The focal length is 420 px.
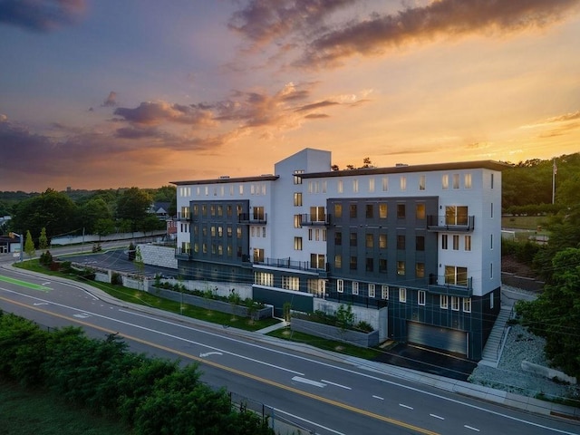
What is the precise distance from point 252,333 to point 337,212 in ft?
49.2

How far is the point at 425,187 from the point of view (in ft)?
127

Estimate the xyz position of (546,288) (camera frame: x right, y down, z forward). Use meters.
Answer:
(17.19, 4.78, 28.42)

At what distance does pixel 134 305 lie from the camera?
50844 mm

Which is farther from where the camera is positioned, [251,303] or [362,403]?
[251,303]

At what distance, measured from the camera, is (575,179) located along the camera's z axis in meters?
42.7

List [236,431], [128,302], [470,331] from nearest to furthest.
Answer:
[236,431], [470,331], [128,302]

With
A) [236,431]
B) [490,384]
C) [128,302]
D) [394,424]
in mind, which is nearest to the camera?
[236,431]

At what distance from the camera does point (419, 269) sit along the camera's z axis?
38.7 meters

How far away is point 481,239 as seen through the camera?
35594 millimetres

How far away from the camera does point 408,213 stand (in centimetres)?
3931

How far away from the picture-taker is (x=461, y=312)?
3644 centimetres

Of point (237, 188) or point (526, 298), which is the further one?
point (237, 188)

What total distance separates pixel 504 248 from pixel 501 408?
29082 mm

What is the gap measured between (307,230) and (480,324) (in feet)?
65.9

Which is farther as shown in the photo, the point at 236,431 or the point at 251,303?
the point at 251,303

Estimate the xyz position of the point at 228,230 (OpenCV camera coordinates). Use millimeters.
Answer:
(-8100, 1740, 56031)

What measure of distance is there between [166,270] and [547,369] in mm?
57127

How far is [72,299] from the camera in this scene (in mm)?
53375

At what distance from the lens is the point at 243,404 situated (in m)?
21.0

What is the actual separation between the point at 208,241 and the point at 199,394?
135 feet

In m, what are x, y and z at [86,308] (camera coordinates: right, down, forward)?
(-23.60, 10.57, 49.09)

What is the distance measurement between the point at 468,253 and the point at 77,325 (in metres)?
37.3
